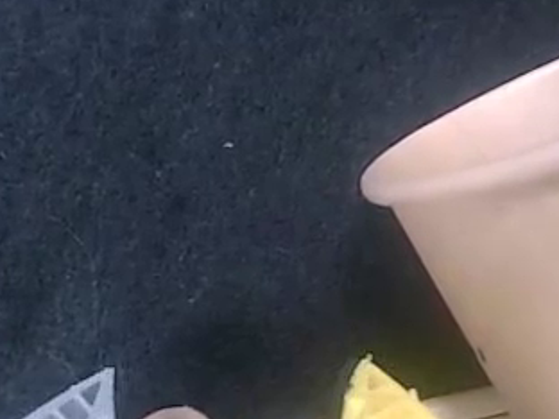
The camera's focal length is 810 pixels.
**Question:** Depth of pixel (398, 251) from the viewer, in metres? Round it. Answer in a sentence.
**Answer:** Pixel (398, 251) appears at a camera distance of 0.15 metres.

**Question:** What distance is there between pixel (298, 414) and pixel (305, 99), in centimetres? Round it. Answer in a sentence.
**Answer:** The distance of pixel (298, 414) from pixel (305, 99) is about 6 centimetres.

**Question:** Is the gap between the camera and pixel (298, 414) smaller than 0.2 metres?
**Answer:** Yes

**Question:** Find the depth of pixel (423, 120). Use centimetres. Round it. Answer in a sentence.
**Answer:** The camera sees pixel (423, 120) at a depth of 15 centimetres.

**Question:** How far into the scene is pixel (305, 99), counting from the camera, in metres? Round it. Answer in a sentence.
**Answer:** Looking through the camera, pixel (305, 99) is about 0.15 metres away.

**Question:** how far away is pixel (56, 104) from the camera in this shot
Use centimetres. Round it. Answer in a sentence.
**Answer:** Pixel (56, 104) sits 14 centimetres from the camera.

